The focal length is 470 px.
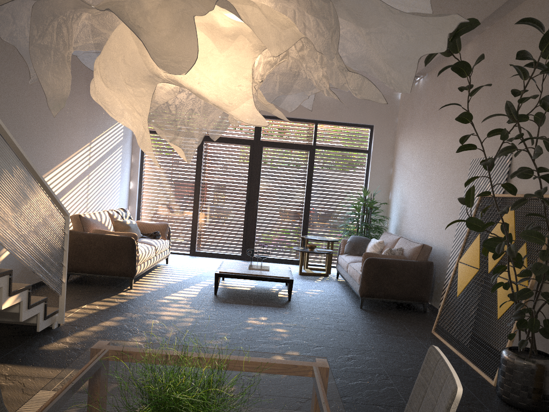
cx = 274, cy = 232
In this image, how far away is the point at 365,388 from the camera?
3.61 meters

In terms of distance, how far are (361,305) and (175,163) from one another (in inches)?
201

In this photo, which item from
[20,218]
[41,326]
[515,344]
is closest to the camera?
[20,218]

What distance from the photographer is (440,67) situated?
711 centimetres

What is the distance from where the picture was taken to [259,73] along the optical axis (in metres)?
1.19

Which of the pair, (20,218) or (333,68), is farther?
(20,218)

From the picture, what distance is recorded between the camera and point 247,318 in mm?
5276

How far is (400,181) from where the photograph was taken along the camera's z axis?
28.8 feet

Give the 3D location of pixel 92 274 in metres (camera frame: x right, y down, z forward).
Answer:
(-2.37, 0.55, 6.17)

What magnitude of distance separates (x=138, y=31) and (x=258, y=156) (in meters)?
8.73

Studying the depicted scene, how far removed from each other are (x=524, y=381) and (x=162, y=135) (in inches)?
130

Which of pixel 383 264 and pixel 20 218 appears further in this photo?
pixel 383 264

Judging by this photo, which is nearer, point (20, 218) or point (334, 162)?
point (20, 218)

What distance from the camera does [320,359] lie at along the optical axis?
80.7 inches

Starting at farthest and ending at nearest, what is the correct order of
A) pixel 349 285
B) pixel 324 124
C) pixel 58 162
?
pixel 324 124 → pixel 349 285 → pixel 58 162

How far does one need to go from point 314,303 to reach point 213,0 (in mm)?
5675

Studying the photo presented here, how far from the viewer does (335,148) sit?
9.47 m

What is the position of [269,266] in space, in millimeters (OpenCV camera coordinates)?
(-74, 508, 6942)

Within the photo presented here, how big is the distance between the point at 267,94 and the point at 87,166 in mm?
6379

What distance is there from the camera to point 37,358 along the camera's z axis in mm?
3613

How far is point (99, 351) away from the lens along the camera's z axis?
192cm

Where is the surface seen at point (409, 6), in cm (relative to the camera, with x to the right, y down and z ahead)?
(30, -50, 106)

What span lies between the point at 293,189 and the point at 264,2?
8.56 m
